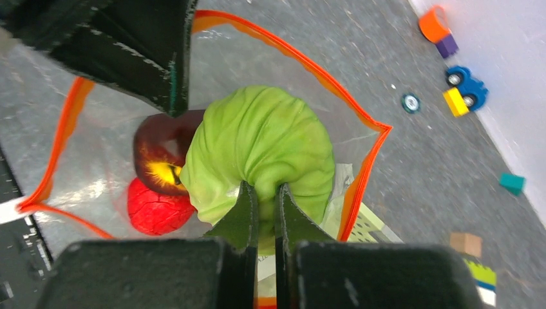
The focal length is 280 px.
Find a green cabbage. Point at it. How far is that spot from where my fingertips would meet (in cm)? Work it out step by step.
Where the fingertips would meet: pixel (268, 186), depth ≈ 15.0 cm
Green cabbage: pixel (260, 143), depth ≈ 13.7 cm
Ahead = object depth − fingertip depth = 13.7 − 15.0 = -1.3 cm
Right of the fingertips ≈ -0.4 cm
Down from the fingertips ≈ -2.3 cm
Total distance = √(ahead² + right² + down²) = √((-1.3)² + (-0.4)² + (-2.3)²) = 2.7 cm
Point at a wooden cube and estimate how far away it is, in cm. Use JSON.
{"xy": [465, 241], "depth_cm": 42.9}
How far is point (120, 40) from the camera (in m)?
0.123
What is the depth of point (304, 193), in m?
0.145
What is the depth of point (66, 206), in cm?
31.8
